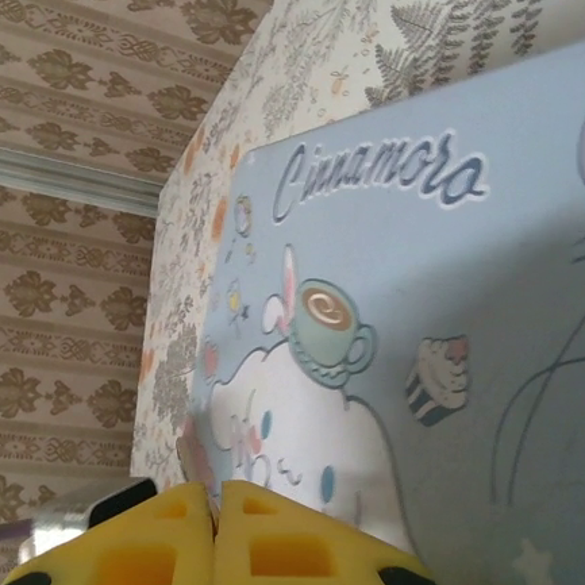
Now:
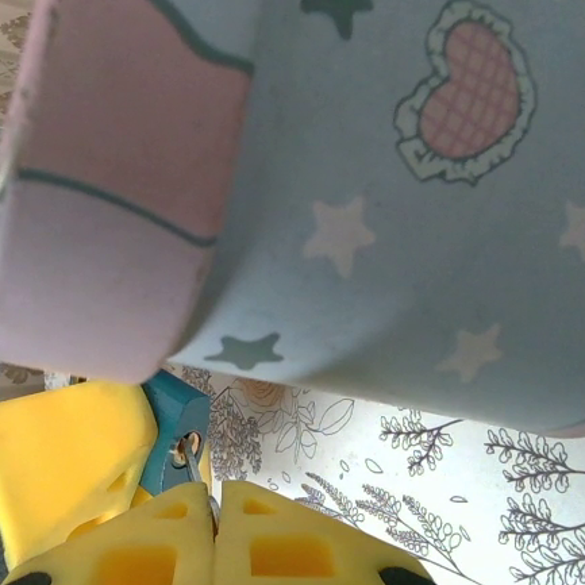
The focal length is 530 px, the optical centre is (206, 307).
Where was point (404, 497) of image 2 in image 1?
out of view
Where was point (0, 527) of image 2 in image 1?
out of view
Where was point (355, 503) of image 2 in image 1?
out of view
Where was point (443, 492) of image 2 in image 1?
out of view
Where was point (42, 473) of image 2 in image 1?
out of view
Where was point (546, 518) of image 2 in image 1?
out of view
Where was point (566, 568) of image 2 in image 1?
out of view
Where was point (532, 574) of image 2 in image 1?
out of view
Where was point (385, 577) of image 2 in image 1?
on the gripper
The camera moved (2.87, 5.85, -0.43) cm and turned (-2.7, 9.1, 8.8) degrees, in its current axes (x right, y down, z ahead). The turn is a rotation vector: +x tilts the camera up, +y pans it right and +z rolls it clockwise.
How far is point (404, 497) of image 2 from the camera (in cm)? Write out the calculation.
Same point in image 1: out of view, so can't triangulate
Depth by eye ≈ 14.7 cm
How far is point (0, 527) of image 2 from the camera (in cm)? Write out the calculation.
Same point in image 1: out of view, so can't triangulate
Depth by eye ≈ 10.2 cm
